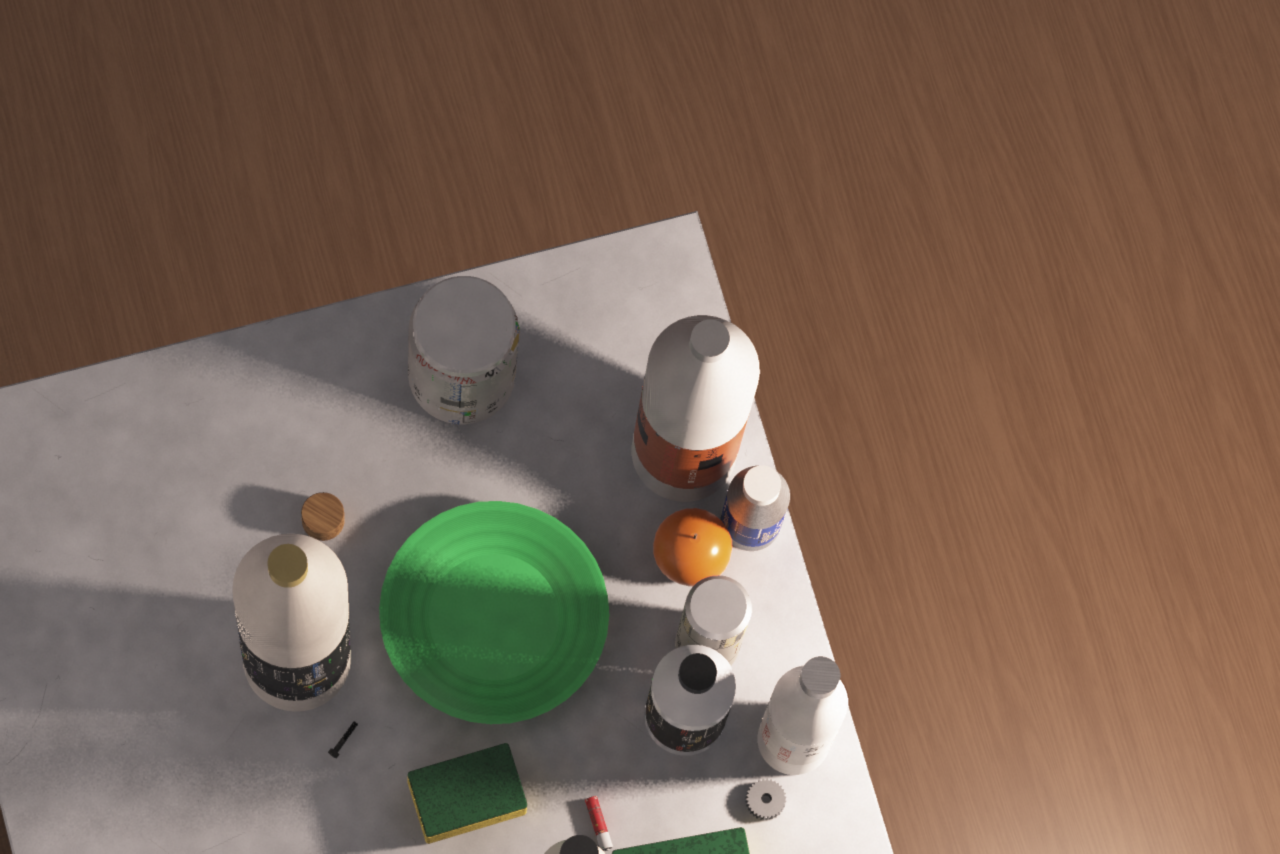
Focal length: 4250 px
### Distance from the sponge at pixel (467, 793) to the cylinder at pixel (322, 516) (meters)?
0.26

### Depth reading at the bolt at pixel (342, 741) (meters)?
3.45

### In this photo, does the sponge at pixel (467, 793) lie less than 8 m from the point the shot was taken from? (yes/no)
yes

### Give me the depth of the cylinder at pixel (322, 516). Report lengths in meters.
3.48

